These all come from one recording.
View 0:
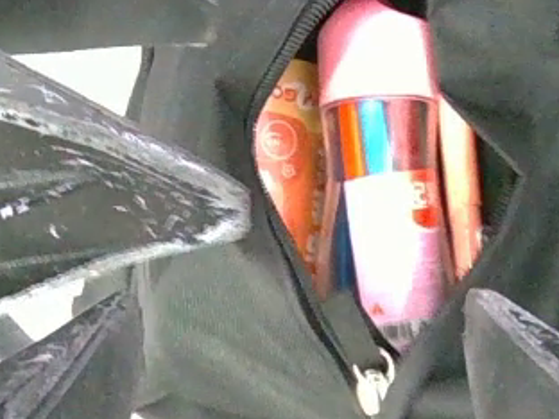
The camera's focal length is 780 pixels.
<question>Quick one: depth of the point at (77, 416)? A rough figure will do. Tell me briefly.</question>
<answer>4 in from the camera.</answer>
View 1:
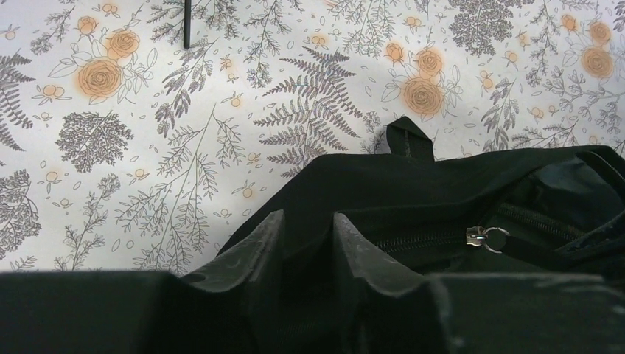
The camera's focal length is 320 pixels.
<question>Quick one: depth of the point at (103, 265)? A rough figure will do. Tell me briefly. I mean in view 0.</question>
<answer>Roughly 7 in from the viewpoint.</answer>
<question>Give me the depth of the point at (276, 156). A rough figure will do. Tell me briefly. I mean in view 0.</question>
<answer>11 in.</answer>
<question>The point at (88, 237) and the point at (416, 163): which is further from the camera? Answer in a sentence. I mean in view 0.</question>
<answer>That would be the point at (416, 163).</answer>
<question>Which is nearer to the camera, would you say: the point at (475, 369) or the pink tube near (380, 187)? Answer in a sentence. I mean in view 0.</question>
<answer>The point at (475, 369) is in front.</answer>
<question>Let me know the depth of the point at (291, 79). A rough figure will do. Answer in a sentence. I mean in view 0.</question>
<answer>It's about 11 in away.</answer>
